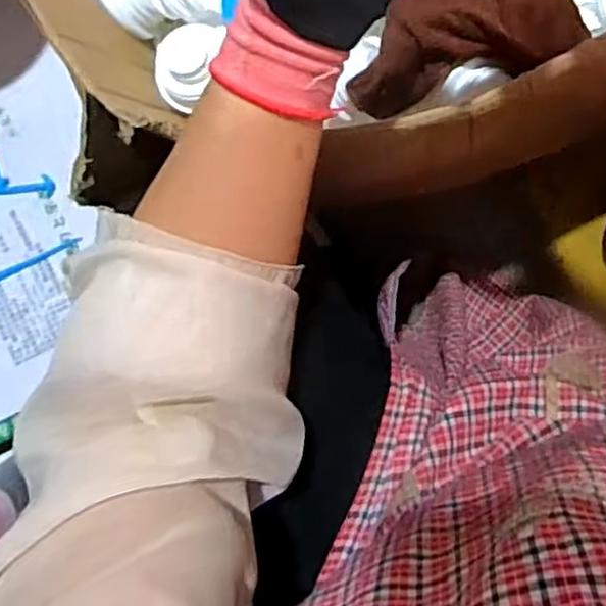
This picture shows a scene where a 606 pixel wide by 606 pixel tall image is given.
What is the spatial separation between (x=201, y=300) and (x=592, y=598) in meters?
0.203

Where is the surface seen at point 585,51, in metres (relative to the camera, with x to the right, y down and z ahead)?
(0.180, -0.160, 0.406)

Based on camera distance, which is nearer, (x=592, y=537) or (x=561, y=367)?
(x=592, y=537)

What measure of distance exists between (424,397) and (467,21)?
27.7 centimetres

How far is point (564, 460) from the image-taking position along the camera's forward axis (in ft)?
1.156

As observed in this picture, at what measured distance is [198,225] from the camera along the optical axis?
0.342 m

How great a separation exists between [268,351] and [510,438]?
0.183m

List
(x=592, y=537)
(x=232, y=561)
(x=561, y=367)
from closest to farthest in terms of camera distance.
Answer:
1. (x=592, y=537)
2. (x=232, y=561)
3. (x=561, y=367)

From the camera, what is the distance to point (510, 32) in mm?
479

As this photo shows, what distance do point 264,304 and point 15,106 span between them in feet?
2.096

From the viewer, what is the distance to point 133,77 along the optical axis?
515 millimetres

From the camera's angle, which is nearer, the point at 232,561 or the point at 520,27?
the point at 232,561

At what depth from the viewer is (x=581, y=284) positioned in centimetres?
80.6

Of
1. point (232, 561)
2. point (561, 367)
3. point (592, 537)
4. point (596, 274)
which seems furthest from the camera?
point (596, 274)

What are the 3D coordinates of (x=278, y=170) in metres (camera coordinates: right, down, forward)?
(-0.011, -0.064, 0.337)

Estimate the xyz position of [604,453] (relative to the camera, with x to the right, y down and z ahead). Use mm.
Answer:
(155, 76, 355)

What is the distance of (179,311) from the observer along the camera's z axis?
0.341 m

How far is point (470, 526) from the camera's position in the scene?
0.348 m

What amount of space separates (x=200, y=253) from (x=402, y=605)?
174mm

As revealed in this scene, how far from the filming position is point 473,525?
1.138ft

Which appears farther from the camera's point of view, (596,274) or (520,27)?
(596,274)

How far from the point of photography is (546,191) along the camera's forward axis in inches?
31.07

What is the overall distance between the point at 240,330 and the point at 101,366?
6.2cm
